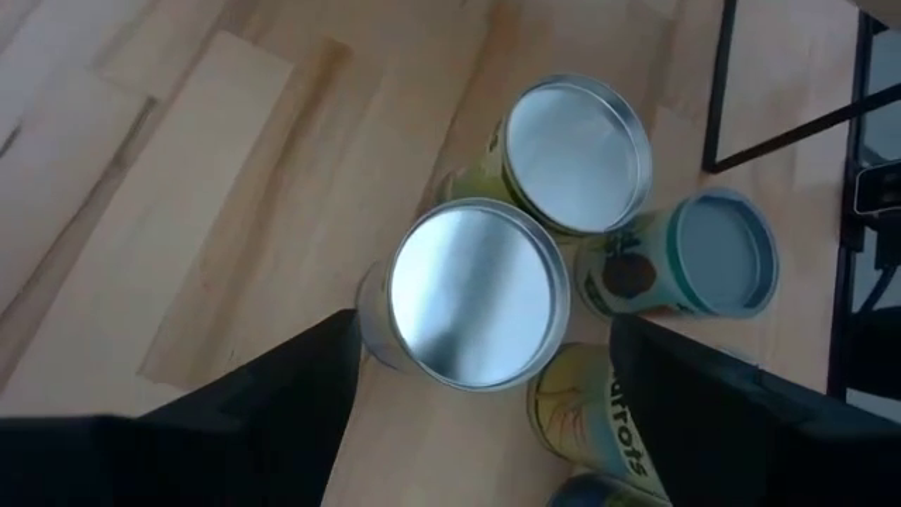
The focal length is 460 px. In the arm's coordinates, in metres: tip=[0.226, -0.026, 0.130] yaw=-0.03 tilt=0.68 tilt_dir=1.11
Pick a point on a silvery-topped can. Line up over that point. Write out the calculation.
Silvery-topped can: pixel (479, 293)
Where the gripper would land: (440, 348)
Offset right in the image ≈ 0.013 m
Offset up in the image ≈ 0.018 m
Image right, in the arm's axes = (cos(yaw), sin(yaw)) = (cos(-0.03), sin(-0.03)) = (1.000, -0.030)
Image up, in the arm's axes = (-sin(yaw), cos(yaw)) = (0.030, 1.000)
Move = offset right × image right + offset up × image up = 0.013 × (1.000, -0.030) + 0.018 × (0.030, 1.000) = (0.014, 0.018) m
Goal = tip + move = (0.226, -0.026) + (0.014, 0.018) = (0.240, -0.008) m
Distance to move = √(0.014² + 0.018²) = 0.023 m
Lined up before moving (within 0.02 m)? 0.023 ≥ 0.02, so no
